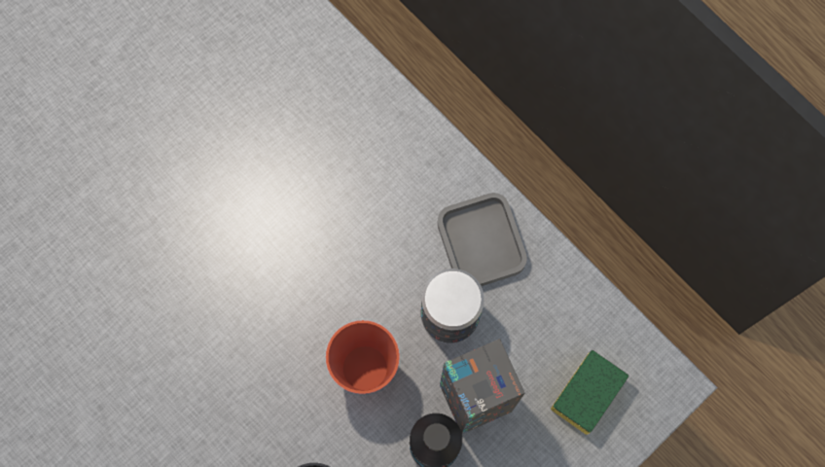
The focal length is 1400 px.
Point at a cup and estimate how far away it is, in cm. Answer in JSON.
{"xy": [362, 356], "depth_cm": 174.8}
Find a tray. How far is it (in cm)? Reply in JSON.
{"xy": [483, 238], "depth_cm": 178.4}
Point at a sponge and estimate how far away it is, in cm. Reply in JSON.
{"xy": [590, 392], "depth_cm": 170.6}
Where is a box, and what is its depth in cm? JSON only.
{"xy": [481, 385], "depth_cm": 154.0}
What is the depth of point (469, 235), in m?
1.78
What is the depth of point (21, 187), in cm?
180.0
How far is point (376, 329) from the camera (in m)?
1.67
